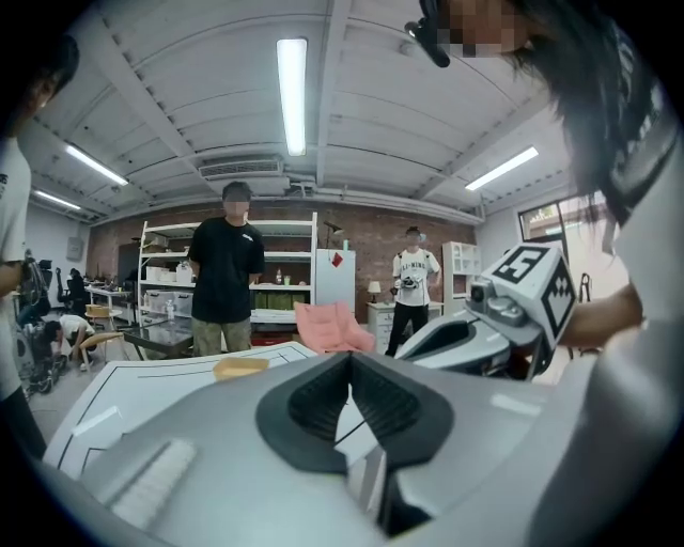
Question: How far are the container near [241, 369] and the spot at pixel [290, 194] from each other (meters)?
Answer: 2.84

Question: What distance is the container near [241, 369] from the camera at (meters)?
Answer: 0.45

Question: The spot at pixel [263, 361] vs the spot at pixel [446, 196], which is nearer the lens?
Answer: spot at pixel [263, 361]

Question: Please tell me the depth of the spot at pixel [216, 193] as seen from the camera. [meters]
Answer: 2.39

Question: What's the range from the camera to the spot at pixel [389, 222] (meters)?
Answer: 3.10

